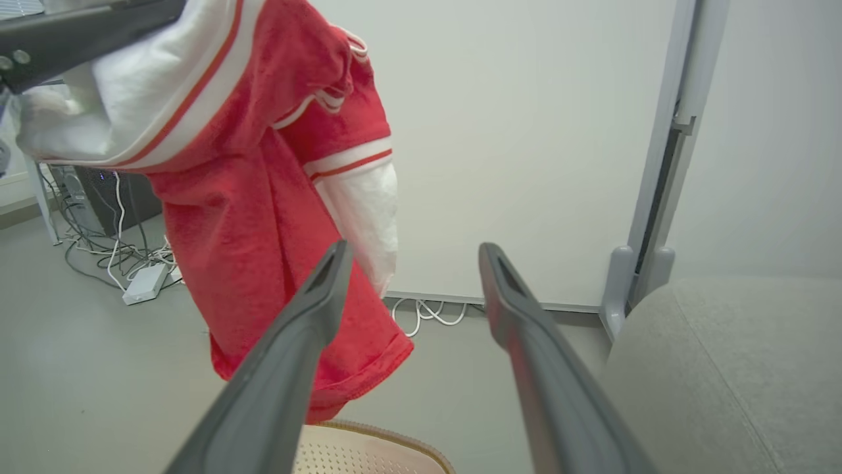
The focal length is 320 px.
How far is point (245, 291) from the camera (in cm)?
16.7
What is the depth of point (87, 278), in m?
1.201
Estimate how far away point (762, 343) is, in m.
0.282
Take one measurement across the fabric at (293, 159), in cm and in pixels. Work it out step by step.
Actual span ≈ 13.6 cm
Edges: (178, 261), (374, 90)
Apparent span = √((374 - 178)² + (261 - 90)²) = 260 px
